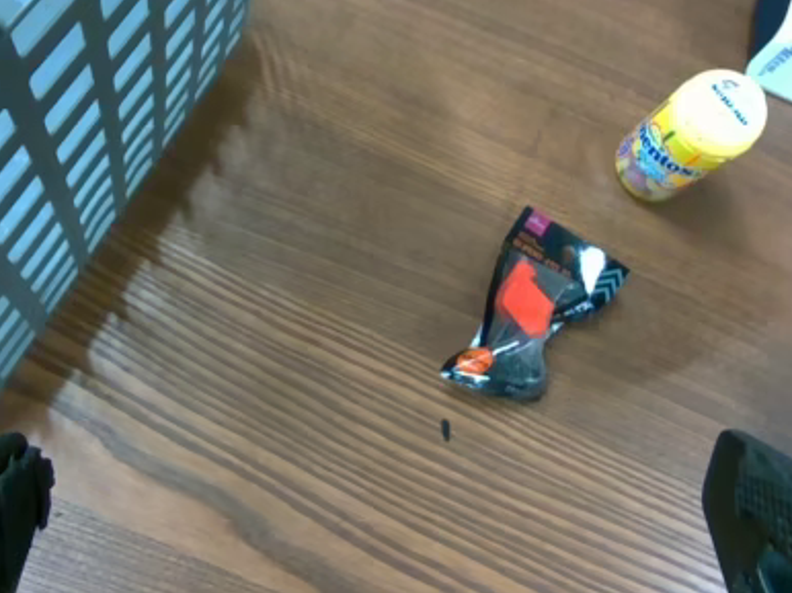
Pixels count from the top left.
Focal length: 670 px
What does the can at pixel (698, 130) measure lengthwise (inches)? Roughly is fine. Leave out the unit.
4
To pick up the can at pixel (698, 130), how wide is it across (inches)? Roughly is fine. Leave out the unit.
2
